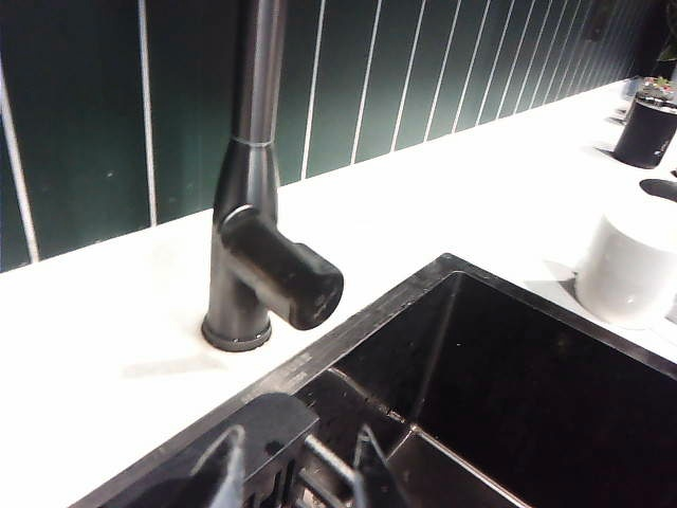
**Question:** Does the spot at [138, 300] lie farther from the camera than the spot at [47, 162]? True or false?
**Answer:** True

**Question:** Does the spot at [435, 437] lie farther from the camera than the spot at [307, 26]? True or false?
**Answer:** True

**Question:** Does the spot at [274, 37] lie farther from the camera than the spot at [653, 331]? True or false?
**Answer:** False

